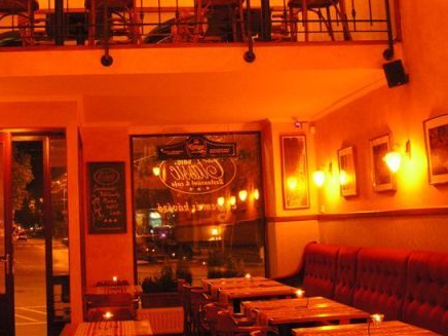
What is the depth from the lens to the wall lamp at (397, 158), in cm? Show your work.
Edges: (386, 166), (410, 141)
Actual size across the view ~ 27.7 cm
Apparent size = sqrt((410 - 386)**2 + (166 - 141)**2) = 35 px
Focal length ~ 720 px
Depth = focal length * actual size / apparent size = 720 * 27.7 / 35 = 569.8 cm
